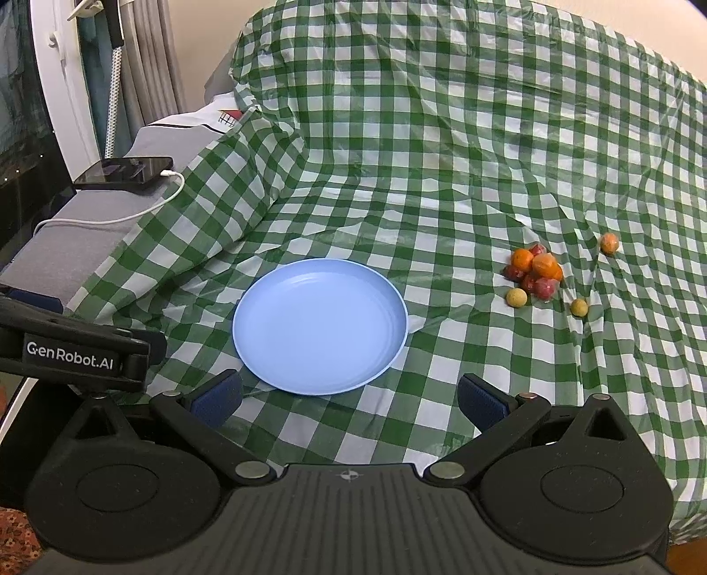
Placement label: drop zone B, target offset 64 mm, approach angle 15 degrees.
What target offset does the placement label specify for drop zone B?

64 mm

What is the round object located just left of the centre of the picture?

A light-blue plate

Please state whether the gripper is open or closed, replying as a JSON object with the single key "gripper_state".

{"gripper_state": "open"}

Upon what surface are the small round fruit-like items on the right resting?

A green-and-white checked cloth

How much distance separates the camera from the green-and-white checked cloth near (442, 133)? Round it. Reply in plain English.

The green-and-white checked cloth near (442, 133) is at a depth of 23 in.

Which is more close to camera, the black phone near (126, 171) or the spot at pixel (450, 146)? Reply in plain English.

For the black phone near (126, 171) versus the spot at pixel (450, 146), closer to the camera is the black phone near (126, 171).

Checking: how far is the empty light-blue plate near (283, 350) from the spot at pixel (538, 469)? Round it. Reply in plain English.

distance from the empty light-blue plate near (283, 350) to the spot at pixel (538, 469) is roughly 13 in

